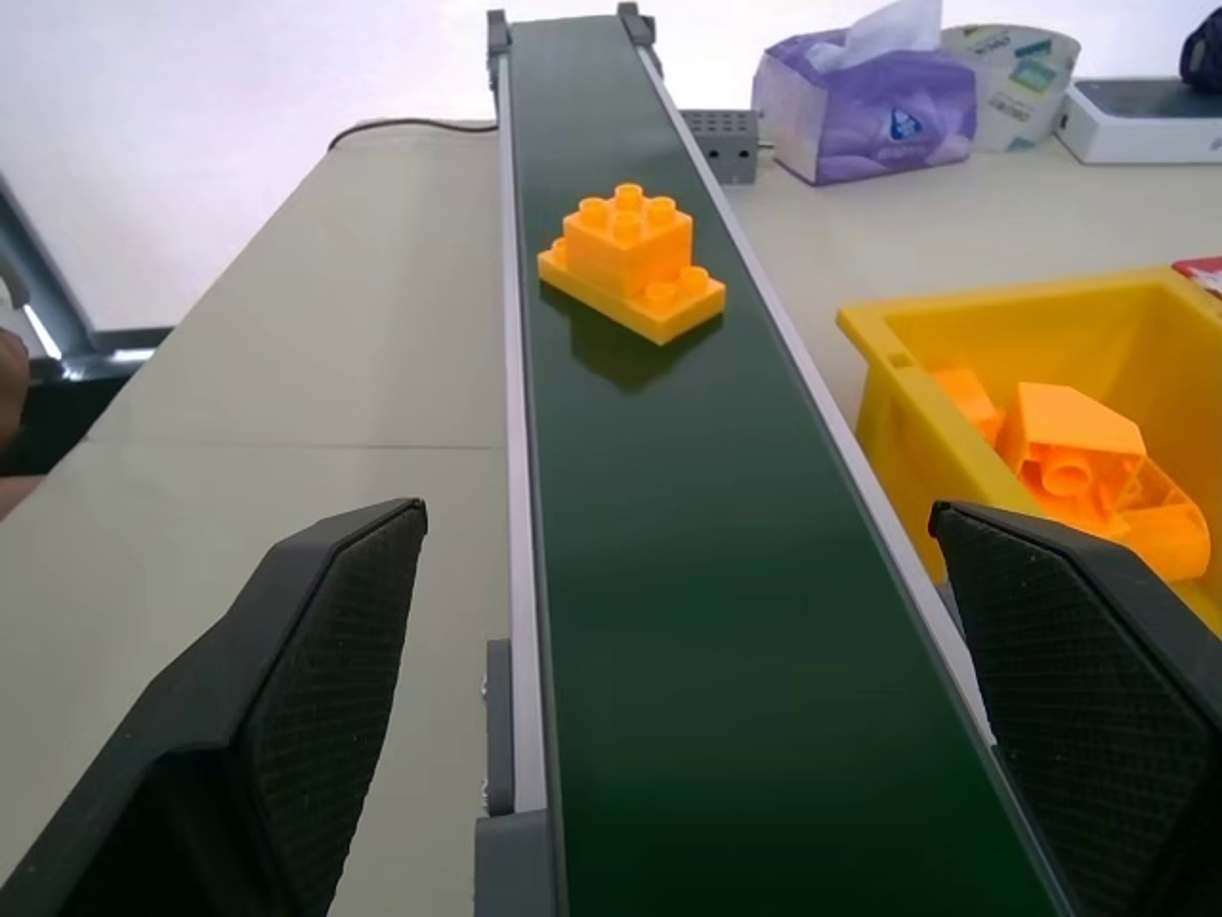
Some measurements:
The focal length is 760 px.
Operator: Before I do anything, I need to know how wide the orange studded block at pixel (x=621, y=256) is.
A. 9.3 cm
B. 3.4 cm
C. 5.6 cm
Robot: C. 5.6 cm
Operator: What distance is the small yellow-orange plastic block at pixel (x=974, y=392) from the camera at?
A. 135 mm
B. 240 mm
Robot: B. 240 mm
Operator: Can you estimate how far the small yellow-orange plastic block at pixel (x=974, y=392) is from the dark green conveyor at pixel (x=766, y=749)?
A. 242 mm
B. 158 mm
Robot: B. 158 mm
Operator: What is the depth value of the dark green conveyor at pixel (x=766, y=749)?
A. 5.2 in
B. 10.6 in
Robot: A. 5.2 in
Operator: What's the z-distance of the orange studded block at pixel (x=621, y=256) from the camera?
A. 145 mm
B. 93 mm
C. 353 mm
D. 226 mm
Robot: D. 226 mm
